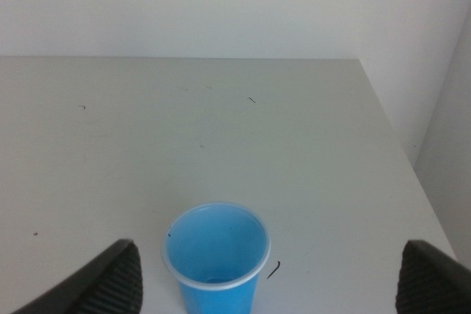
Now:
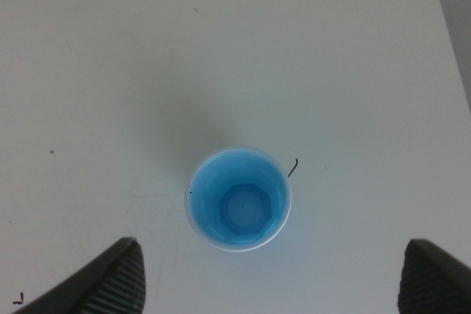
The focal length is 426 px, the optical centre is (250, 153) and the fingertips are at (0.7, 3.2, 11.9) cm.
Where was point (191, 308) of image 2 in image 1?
out of view
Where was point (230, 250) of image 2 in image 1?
[208, 288]
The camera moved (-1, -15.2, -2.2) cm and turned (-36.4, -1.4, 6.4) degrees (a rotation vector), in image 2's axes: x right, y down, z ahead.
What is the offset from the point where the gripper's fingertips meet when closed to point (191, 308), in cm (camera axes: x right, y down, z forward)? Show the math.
Same point in image 1: out of view, so can't triangulate
Estimated depth ~ 35.0 cm
Right of the camera = (x - centre x) * depth / focal length = (191 - 250) * 35.0 / 426 = -4.8 cm
Down from the camera = (y - centre y) * depth / focal length = (308 - 153) * 35.0 / 426 = 12.7 cm
Offset = (right, down, depth) - fingertips = (-4.8, 12.7, 35.0) - (0.7, 3.2, 11.9) = (-5.5, 9.5, 23.1) cm
If I closed now, would that point be between the fingertips? no
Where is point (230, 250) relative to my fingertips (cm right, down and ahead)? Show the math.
Same point in image 1: (208, 288)
Lens distortion: small
With the camera's turn undone = (208, 288) rotated by (36.4, 1.4, -6.4) degrees = (218, 12)
Parallax in y = 12 - 250 = -238 px
Pixels from centre = 12 - 153 = -141 px
Depth = (focal length * move down - pixels from centre * move ahead) / parallax = (426 * (-15.2) - (-141) * (-2.2)) / (-238) = (-6475.2 - 310.2) / (-238) = -6785.4 / (-238) = 28.5 cm
Right of the camera = (x - centre x) * depth / focal length = (230 - 250) * 28.5 / 426 = -1.3 cm
Down from the camera = (y - centre y) * depth / focal length = (250 - 153) * 28.5 / 426 = 6.5 cm
Offset = (right, down, depth) - fingertips = (-1.3, 6.5, 28.5) - (0.7, 3.2, 11.9) = (-2.0, 3.3, 16.6) cm
If I closed now, would that point be between the fingertips? no
